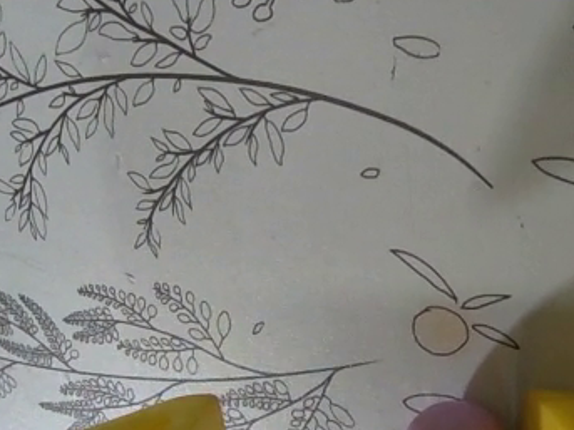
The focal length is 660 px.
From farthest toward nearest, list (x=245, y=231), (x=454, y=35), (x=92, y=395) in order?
(x=92, y=395), (x=245, y=231), (x=454, y=35)

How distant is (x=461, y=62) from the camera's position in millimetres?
86

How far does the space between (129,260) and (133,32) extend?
0.132ft

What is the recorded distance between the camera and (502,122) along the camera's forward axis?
85 millimetres

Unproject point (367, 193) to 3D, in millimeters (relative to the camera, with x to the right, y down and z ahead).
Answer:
(12, -3, 97)

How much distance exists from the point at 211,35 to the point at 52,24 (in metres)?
0.03

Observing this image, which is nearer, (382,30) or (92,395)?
(382,30)

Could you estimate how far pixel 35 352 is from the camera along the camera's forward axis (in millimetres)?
140

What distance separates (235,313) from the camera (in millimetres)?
113

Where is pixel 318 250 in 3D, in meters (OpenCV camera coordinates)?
(0.005, 0.005, 0.103)

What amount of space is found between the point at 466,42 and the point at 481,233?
26 millimetres

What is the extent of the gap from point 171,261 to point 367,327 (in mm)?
37

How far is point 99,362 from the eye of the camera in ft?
0.43

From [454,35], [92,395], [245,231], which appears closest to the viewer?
[454,35]

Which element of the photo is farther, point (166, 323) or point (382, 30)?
point (166, 323)

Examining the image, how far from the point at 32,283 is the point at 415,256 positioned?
80mm

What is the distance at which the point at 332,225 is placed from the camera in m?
0.10

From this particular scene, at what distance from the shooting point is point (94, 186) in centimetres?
12.3

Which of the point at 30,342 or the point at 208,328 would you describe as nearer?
the point at 208,328

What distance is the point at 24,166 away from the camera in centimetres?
13.0

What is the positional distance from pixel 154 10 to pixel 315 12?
0.03m

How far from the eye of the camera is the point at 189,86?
10.8cm

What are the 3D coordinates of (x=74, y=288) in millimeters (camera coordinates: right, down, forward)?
(-40, 14, 131)
